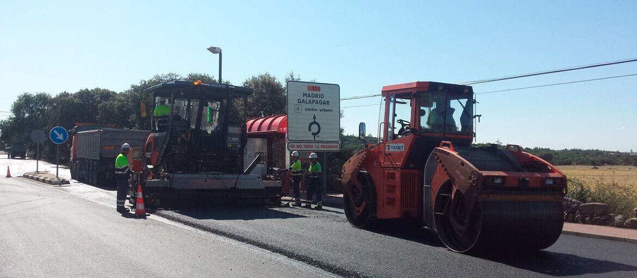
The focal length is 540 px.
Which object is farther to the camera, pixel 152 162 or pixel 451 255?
pixel 152 162

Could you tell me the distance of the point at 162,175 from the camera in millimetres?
12617

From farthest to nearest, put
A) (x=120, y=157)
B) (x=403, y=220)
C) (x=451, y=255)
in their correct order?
(x=120, y=157) > (x=403, y=220) > (x=451, y=255)

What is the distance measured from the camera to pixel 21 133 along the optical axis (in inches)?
3140

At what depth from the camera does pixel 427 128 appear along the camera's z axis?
9.06 m

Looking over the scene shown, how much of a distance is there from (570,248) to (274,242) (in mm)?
4486

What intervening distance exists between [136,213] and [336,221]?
430cm

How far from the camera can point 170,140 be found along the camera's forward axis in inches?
514

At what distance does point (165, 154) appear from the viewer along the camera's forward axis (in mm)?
13125

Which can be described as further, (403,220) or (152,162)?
(152,162)

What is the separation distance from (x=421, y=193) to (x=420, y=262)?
85.5 inches

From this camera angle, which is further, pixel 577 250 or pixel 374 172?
pixel 374 172

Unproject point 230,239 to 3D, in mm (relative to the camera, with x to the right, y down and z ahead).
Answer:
(-1430, 1620, 8719)

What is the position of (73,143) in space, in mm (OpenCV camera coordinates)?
(-12388, 248, 27297)

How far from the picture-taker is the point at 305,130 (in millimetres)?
16375

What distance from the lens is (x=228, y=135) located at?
1376 cm

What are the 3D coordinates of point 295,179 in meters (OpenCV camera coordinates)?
(-0.65, 1.15, 15.21)

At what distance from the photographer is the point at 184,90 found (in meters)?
13.2

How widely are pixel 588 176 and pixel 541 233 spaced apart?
57.8 feet

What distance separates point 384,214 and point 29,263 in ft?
17.7

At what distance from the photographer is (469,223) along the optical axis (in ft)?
24.3

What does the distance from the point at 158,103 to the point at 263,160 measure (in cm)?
711

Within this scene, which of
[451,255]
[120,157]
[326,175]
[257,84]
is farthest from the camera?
[257,84]
